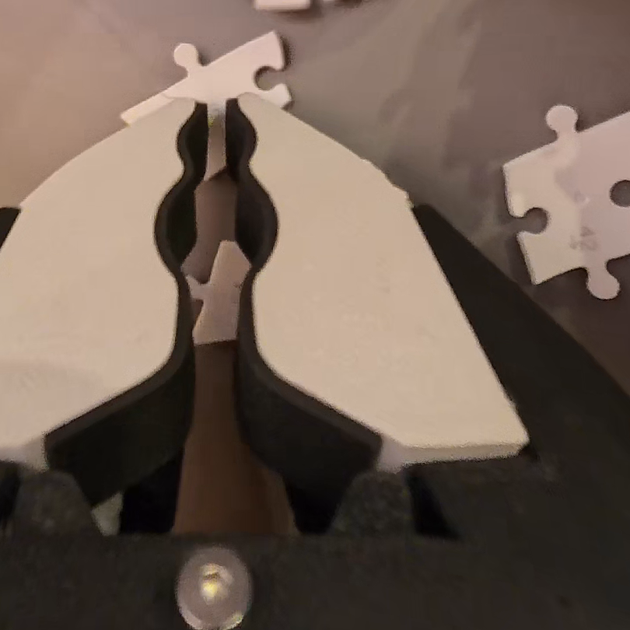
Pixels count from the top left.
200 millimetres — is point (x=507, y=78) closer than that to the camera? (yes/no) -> Yes
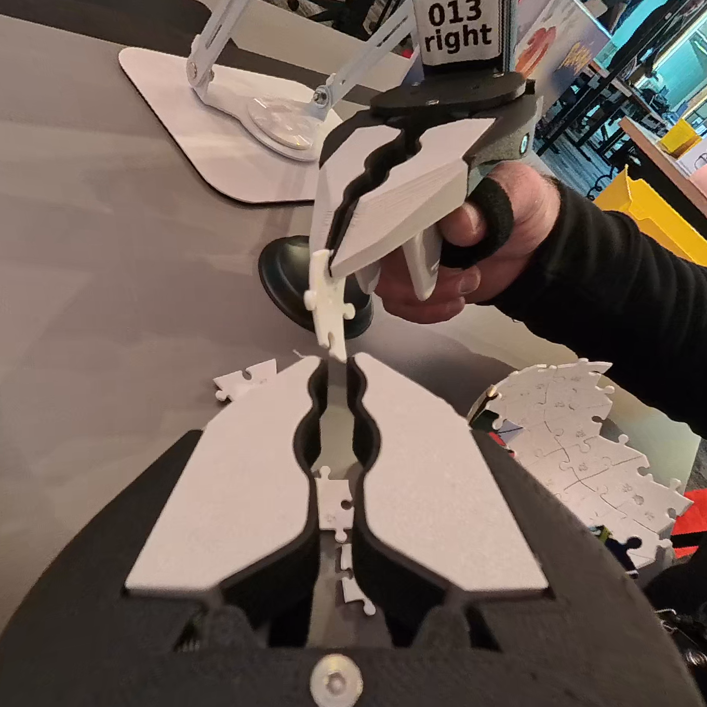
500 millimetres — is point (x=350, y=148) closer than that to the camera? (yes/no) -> Yes
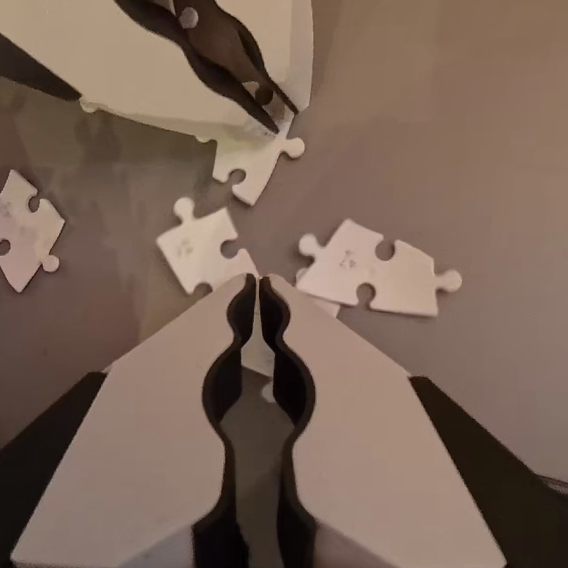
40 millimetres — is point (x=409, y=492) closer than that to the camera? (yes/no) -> No
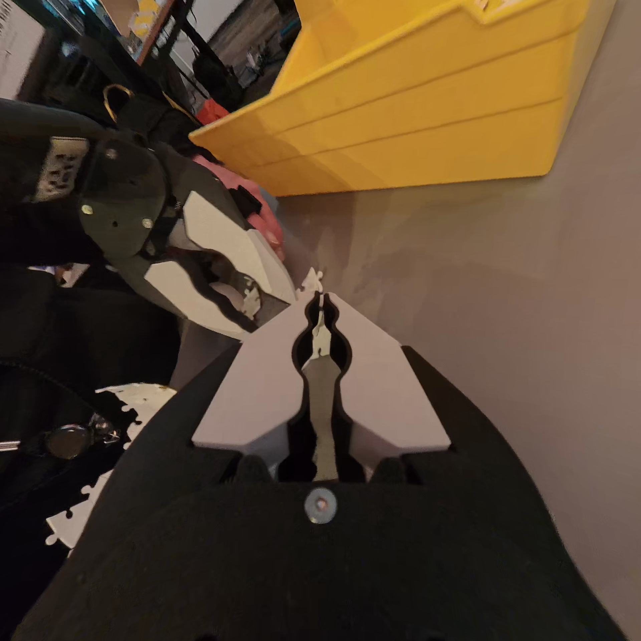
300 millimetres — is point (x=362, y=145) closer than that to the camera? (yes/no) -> Yes
